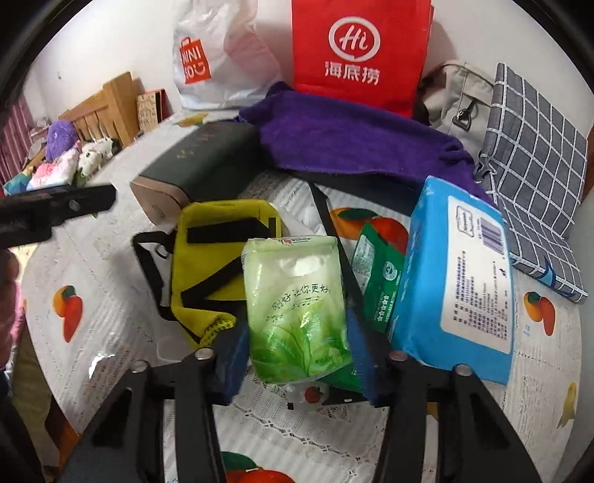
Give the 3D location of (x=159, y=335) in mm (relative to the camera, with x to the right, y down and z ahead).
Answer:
(-112, 65, 145)

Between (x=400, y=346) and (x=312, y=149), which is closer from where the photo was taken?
(x=400, y=346)

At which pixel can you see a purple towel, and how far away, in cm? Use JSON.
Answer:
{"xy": [353, 134], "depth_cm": 31.1}

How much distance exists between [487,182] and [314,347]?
308mm

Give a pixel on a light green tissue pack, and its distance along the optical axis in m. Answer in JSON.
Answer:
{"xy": [297, 297], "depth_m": 0.100}

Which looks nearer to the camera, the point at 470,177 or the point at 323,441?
the point at 323,441

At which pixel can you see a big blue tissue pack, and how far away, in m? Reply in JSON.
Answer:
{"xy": [457, 279], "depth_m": 0.114}

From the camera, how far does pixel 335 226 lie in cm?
21.0

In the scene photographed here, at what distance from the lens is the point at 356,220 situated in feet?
0.704

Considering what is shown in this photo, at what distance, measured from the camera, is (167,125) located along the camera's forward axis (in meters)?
0.363

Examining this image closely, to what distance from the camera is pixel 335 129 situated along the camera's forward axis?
0.317 m

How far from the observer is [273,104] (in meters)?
0.335

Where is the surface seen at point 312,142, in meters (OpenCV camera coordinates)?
(0.014, -0.153, 0.290)

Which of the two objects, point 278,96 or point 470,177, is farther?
point 278,96

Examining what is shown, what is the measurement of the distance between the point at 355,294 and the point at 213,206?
0.109 metres

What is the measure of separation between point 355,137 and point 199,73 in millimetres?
311

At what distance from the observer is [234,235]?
14.6 cm

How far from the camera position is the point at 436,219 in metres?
0.141

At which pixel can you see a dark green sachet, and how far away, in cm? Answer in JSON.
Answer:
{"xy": [379, 268], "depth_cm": 17.0}

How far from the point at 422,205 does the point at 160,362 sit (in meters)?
0.240

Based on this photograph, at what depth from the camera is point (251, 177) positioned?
0.235 metres
